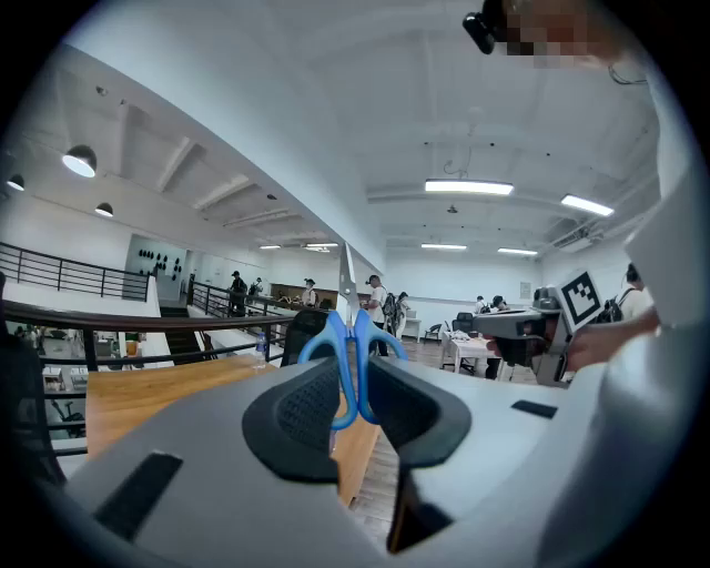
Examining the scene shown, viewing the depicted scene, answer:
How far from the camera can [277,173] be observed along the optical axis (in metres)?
1.25

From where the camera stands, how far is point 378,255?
490.1cm

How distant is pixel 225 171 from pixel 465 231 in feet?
21.22

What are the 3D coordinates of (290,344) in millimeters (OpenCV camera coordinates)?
(-479, 499, 1178)

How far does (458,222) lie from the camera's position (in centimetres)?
404.7

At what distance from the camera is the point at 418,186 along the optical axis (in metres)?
3.09

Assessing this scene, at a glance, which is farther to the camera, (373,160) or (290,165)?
(373,160)

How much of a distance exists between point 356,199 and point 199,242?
197.80 inches

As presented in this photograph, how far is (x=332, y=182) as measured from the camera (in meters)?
2.12

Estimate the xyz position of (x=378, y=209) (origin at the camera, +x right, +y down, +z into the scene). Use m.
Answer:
(0.641, -1.752, 3.982)

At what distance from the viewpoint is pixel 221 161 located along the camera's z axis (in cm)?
241.9

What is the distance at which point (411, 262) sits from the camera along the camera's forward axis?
223.96 inches

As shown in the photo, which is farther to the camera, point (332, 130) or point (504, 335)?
point (332, 130)

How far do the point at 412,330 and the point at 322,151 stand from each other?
5.49 metres

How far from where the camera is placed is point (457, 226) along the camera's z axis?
167.61 inches

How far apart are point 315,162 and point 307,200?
513 mm

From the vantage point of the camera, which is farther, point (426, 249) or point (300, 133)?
point (426, 249)
